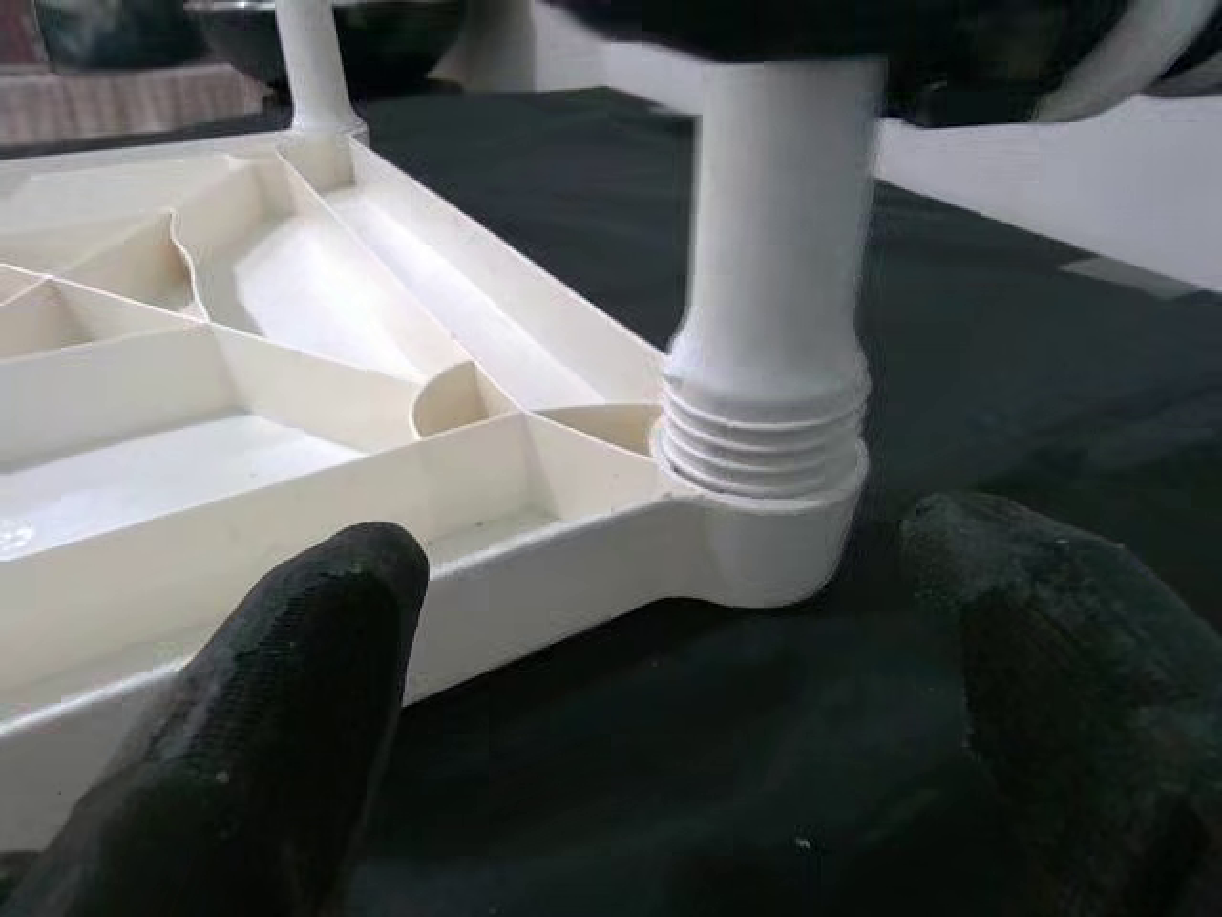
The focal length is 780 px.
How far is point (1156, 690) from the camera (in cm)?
6.1
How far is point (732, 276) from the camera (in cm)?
16.3
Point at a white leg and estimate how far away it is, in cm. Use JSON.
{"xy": [319, 115], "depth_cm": 53.2}
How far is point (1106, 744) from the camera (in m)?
0.063
